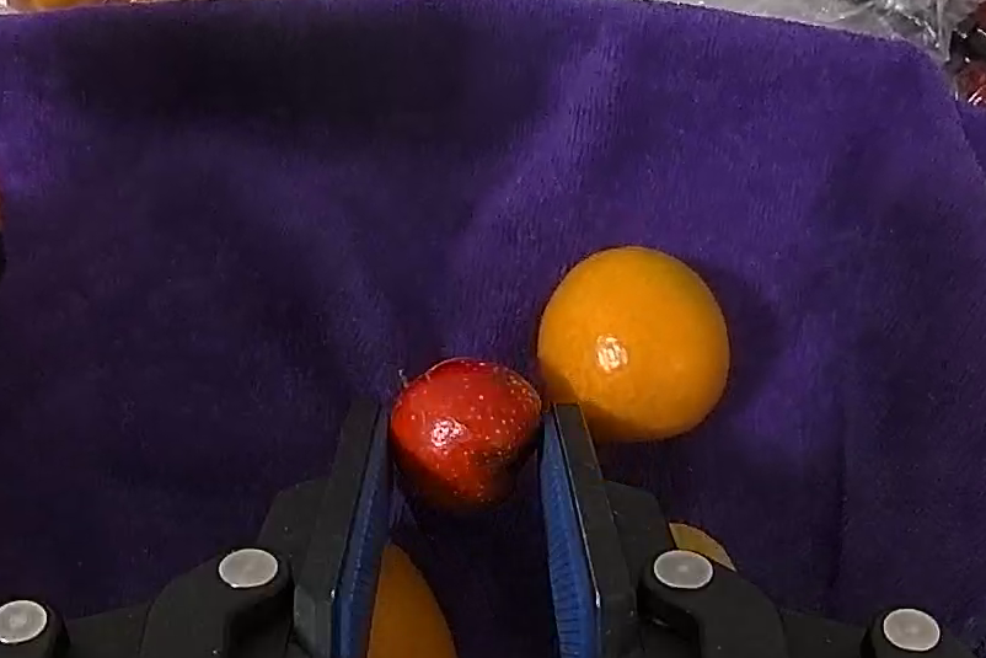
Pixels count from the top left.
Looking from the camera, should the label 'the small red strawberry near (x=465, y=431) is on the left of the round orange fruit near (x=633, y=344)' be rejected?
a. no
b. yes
a

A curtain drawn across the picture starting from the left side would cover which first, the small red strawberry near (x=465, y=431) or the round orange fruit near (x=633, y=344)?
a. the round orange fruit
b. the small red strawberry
b

